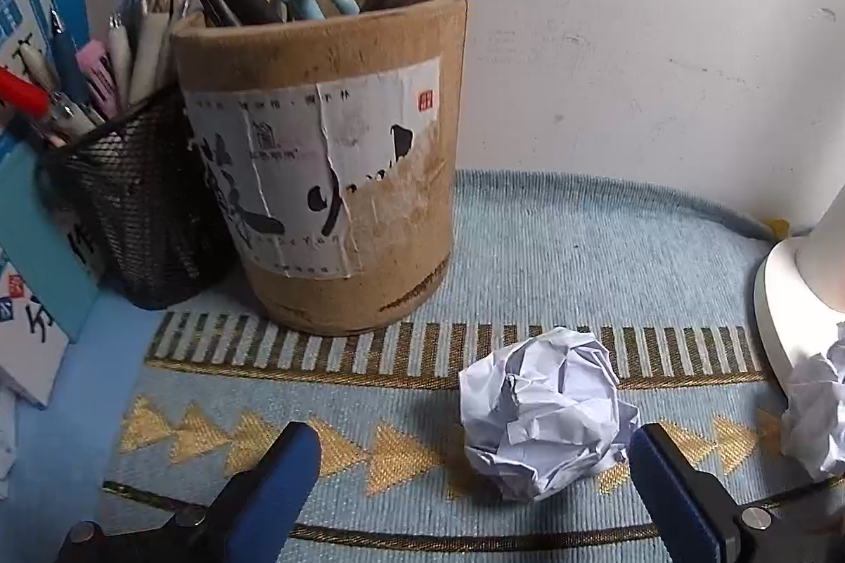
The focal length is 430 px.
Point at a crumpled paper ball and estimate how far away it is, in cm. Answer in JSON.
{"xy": [547, 413], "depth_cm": 10.8}
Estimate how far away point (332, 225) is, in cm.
12.6
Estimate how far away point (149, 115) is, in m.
0.121
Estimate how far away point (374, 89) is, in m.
0.099
